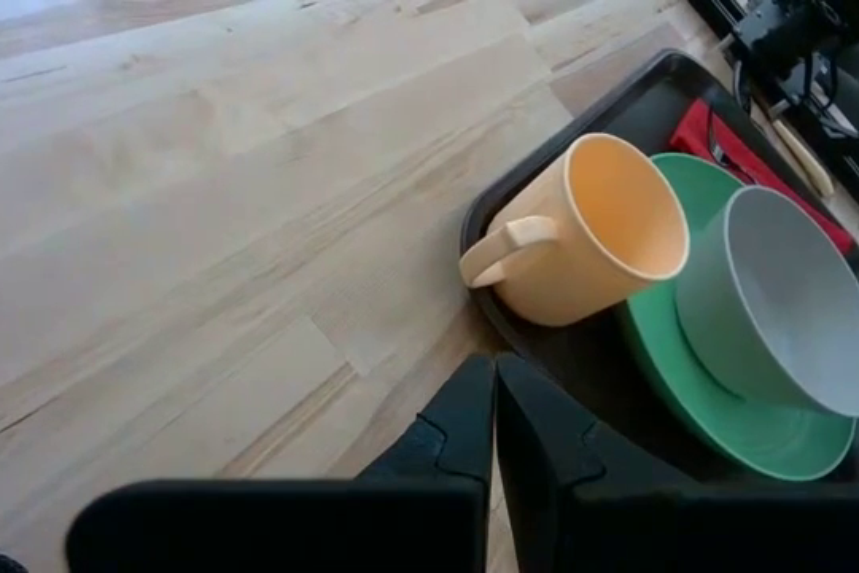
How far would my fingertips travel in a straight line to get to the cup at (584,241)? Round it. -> 0.16 m
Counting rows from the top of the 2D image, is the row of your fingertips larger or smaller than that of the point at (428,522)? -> smaller
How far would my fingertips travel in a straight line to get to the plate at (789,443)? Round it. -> 0.36 m
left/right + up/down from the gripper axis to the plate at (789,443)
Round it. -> right 0.23 m and down 0.17 m
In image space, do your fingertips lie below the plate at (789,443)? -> no
